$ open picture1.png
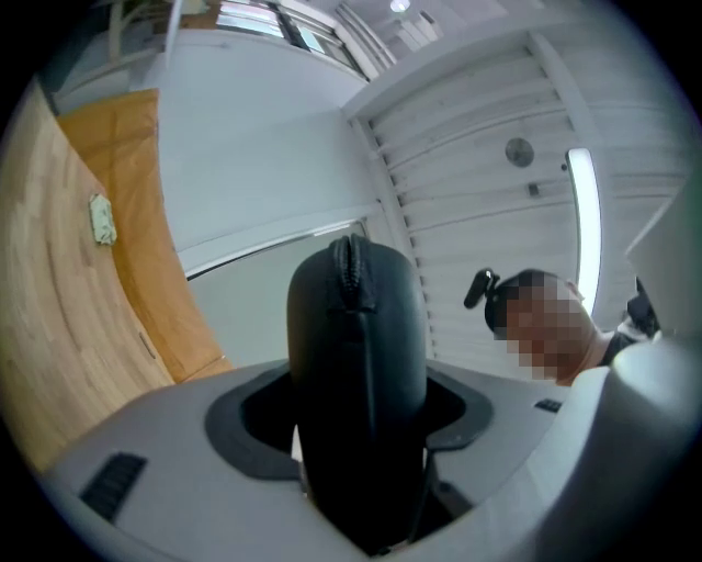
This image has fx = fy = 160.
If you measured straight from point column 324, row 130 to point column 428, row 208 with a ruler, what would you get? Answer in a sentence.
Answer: The 3D distance between point column 324, row 130 and point column 428, row 208 comes to 4.0 feet.
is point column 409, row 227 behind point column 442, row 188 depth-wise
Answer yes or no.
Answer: Yes.
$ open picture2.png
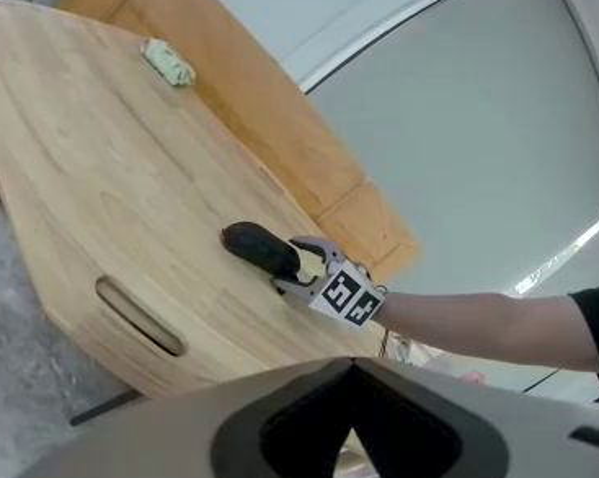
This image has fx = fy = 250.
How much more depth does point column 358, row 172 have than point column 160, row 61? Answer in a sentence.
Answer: From the viewpoint, point column 358, row 172 is farther than point column 160, row 61 by approximately 0.9 feet.
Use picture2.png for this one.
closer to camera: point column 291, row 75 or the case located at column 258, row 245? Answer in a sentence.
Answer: Checking point column 291, row 75 against the case located at column 258, row 245, the one with less depth is the case located at column 258, row 245.
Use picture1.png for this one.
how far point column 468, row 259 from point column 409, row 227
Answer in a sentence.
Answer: The distance separating point column 468, row 259 and point column 409, row 227 is roughly 2.3 feet.
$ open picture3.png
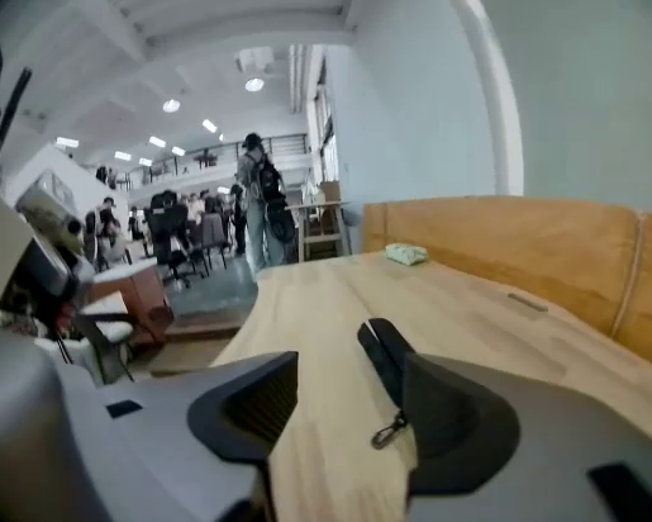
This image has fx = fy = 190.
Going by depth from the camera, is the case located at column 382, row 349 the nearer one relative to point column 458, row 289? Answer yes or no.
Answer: Yes.
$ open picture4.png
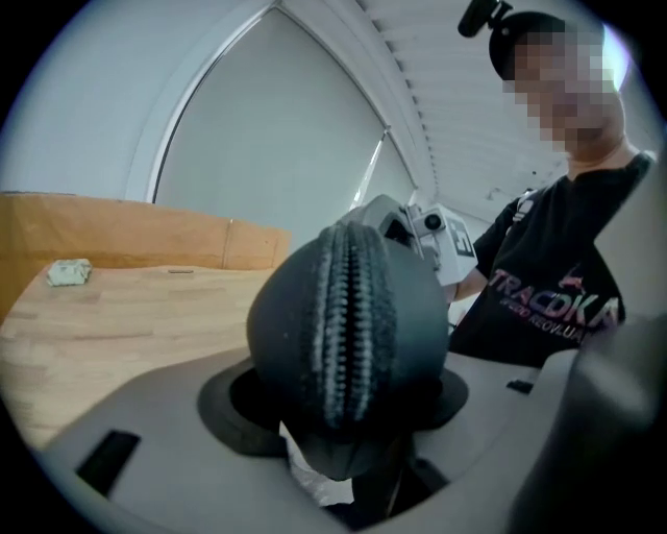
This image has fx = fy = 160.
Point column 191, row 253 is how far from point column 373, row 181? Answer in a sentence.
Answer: The straight-line distance between point column 373, row 181 and point column 191, row 253 is 6.3 feet.
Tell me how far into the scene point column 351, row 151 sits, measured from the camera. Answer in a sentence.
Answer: The camera's distance to point column 351, row 151 comes out to 4.3 feet.
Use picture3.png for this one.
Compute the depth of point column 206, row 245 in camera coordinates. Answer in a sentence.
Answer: Relative to the camera, point column 206, row 245 sits at a depth of 7.0 feet.
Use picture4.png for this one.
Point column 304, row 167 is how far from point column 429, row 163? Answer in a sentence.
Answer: As the crow flies, point column 429, row 163 to point column 304, row 167 is 8.1 feet.
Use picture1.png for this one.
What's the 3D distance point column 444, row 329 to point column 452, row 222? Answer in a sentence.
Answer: distance from point column 444, row 329 to point column 452, row 222 is roughly 4.4 feet
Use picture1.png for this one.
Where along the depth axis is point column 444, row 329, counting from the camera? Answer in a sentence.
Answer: Point column 444, row 329 appears at a camera distance of 6.3 feet.
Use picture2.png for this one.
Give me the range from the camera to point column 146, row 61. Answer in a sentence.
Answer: Point column 146, row 61 is at a depth of 1.9 feet.
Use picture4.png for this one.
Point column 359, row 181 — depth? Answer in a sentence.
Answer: Point column 359, row 181 is at a depth of 5.2 feet.
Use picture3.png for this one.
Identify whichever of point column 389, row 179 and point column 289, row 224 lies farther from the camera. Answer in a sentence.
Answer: Of point column 389, row 179 and point column 289, row 224, the one with the larger depth is point column 289, row 224.
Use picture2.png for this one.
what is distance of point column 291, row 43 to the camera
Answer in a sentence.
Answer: Point column 291, row 43 appears at a camera distance of 2.3 feet.
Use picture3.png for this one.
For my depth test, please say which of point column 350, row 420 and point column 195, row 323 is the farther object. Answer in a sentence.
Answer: Between point column 195, row 323 and point column 350, row 420, the one that lies farther from the camera is point column 195, row 323.
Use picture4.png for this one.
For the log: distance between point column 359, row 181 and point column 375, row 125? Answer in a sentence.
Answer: The real-world distance between point column 359, row 181 and point column 375, row 125 is approximately 2.3 feet.
